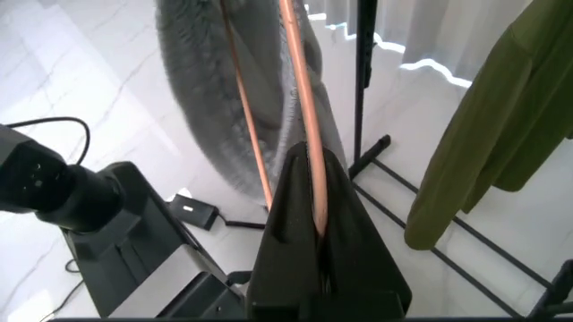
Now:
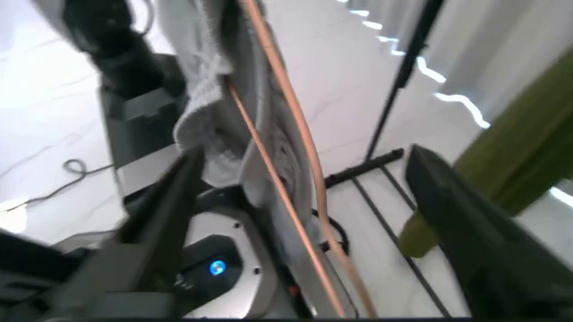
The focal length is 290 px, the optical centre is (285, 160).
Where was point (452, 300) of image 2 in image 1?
[485, 273]
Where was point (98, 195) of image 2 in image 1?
hidden
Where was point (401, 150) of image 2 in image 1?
[387, 137]
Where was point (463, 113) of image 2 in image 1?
[433, 75]
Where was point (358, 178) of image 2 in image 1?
[355, 180]
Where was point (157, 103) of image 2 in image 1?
[124, 228]
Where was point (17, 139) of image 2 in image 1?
[11, 256]
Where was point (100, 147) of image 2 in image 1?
hidden
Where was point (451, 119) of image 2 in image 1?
[424, 86]
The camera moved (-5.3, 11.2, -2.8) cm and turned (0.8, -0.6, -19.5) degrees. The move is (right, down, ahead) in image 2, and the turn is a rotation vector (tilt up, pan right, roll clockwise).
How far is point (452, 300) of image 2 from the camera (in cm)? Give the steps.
Same point in image 1: (485, 273)
Lens distortion: small
Without the rotation = (485, 273) rotated by (-0.8, 0.6, 19.5) degrees = (440, 340)
Disparity in y = 340 − 300 = 40 px
Pixels from centre = 340 − 160 = 180 px
Depth = (focal length × move down − pixels from centre × move ahead) ÷ disparity = (290 × 11.2 − 180 × (-2.8)) ÷ 40 = (3248 − (-504)) ÷ 40 = 3752 ÷ 40 = 93.8 cm
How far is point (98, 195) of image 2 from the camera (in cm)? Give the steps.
Same point in image 1: hidden, so can't triangulate
Estimated depth ≈ 109.8 cm
